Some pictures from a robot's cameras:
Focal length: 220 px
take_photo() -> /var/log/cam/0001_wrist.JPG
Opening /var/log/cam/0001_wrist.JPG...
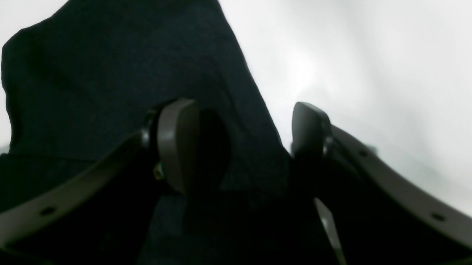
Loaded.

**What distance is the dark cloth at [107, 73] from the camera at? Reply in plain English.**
The depth is 13.8 cm.

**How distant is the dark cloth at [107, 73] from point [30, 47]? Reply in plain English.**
My estimate is 6.1 cm.

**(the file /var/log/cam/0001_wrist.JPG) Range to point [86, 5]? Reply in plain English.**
Approximately 14.1 cm.

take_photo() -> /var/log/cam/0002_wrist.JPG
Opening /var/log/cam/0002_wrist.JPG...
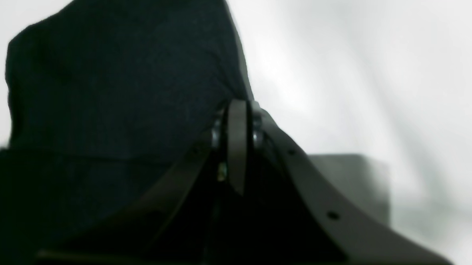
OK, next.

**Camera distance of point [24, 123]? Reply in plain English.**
Approximately 17.0 cm.

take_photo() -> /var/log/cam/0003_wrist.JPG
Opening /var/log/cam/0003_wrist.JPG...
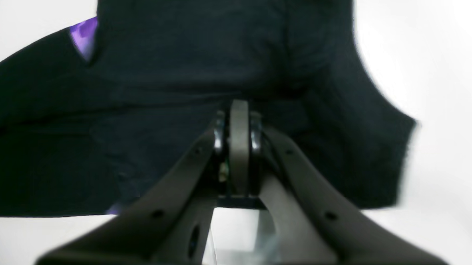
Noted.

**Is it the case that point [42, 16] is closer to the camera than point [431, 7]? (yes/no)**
no

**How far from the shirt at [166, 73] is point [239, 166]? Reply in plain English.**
Somewhere around 13.4 cm.

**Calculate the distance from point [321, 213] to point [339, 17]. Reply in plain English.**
Just about 16.1 cm.

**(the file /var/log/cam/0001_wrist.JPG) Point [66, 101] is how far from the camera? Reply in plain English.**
The camera is 14.4 cm from point [66, 101].

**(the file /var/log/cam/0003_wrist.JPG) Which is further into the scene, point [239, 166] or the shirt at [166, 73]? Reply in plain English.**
The shirt at [166, 73], I'd say.

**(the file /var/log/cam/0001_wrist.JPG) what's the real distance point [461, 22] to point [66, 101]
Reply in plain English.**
It's about 22.4 cm.

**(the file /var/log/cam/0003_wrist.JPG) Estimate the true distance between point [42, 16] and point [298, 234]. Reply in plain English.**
~36.5 cm

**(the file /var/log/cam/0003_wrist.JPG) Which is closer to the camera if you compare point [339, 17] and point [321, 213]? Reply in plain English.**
Pretty sure it's point [321, 213].

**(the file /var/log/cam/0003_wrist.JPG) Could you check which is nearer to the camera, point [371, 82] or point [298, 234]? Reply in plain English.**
That's point [298, 234].

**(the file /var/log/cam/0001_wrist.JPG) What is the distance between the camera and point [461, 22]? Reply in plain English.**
Approximately 10.1 cm.

